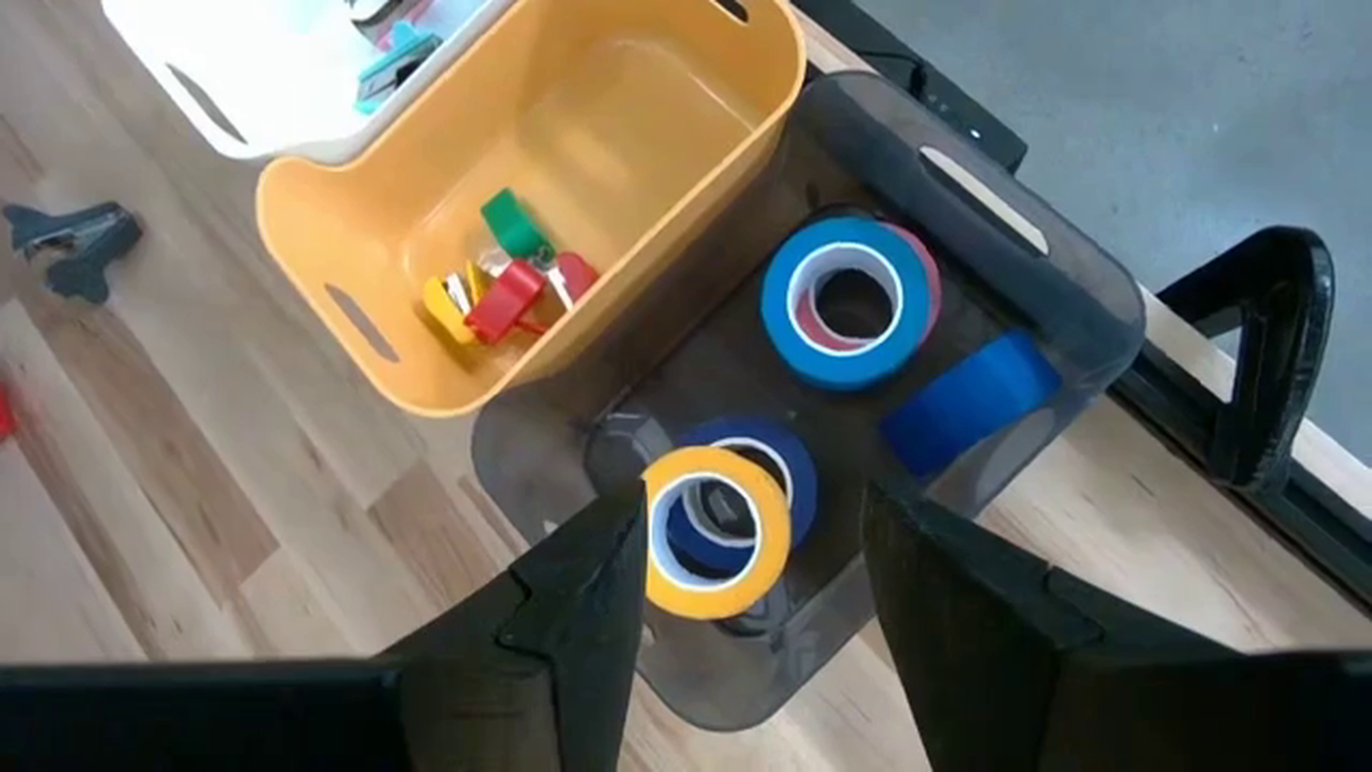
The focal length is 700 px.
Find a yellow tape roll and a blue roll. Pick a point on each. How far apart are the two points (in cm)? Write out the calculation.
Yellow tape roll: at (693, 597), depth ≈ 24.3 cm
Blue roll: at (1002, 382), depth ≈ 22.9 cm
Gap across the image ≈ 12.7 cm
Depth gap = 24.3 - 22.9 = 1.4 cm
Total distance = √(gap across the image² + depth gap²) = √(12.7² + 1.4²) = 12.8 cm
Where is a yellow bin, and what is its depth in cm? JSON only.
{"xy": [607, 108], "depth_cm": 33.9}
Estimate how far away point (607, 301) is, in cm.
25.4
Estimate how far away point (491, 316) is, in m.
0.305
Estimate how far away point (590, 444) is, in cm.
31.6
